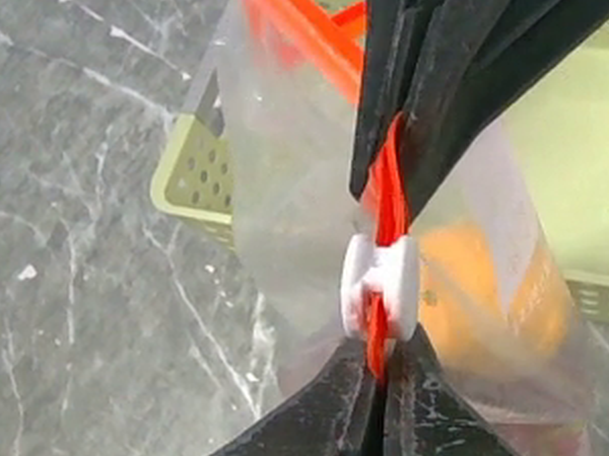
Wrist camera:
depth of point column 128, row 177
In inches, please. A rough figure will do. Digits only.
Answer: 23
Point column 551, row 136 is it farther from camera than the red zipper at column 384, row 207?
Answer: Yes.
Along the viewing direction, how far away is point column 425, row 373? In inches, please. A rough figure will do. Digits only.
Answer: 4
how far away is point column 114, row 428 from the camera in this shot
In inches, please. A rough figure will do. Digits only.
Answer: 20
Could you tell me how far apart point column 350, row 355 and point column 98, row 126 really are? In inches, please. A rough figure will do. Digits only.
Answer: 21
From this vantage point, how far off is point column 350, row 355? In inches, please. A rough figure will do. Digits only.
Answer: 5
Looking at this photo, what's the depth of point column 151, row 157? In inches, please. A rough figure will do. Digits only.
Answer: 23
